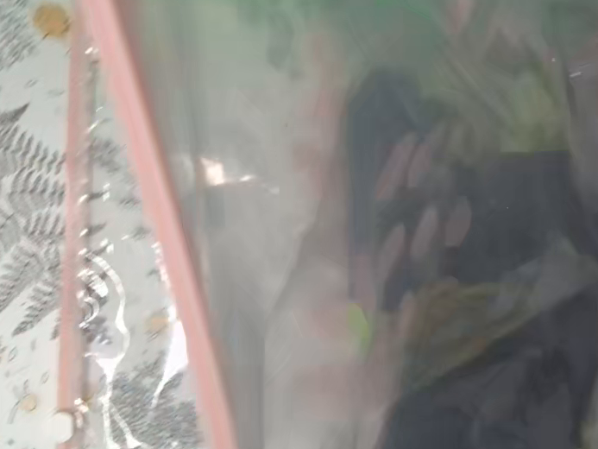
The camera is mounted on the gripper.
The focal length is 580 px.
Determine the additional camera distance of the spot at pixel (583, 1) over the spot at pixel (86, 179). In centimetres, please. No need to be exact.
10 cm
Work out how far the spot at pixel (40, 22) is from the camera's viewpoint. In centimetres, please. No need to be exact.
34 cm
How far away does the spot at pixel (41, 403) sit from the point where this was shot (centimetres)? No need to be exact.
32 cm
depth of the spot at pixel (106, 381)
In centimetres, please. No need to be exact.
33 cm
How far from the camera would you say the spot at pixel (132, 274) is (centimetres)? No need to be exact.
34 cm
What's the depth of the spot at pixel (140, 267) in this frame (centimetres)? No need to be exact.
34 cm
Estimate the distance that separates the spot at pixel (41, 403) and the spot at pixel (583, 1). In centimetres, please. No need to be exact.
45 cm
